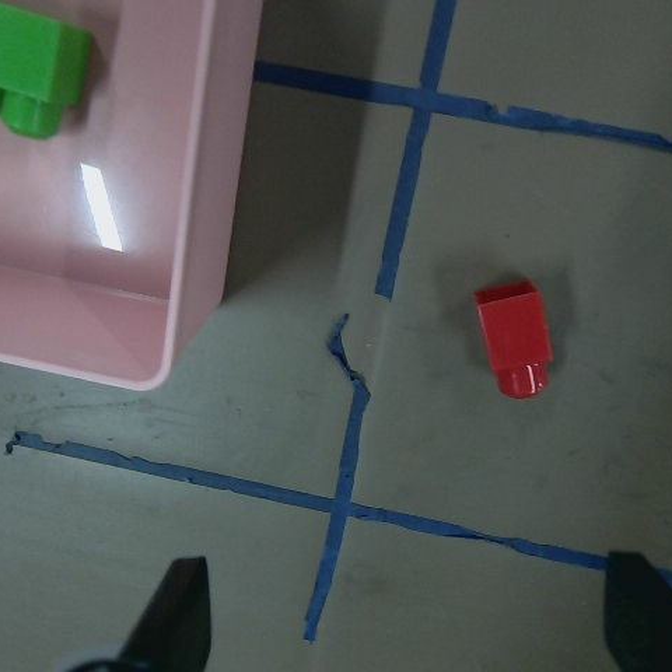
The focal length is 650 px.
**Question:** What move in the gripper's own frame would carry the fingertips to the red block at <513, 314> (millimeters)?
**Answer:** right: 66 mm, up: 50 mm, forward: 170 mm

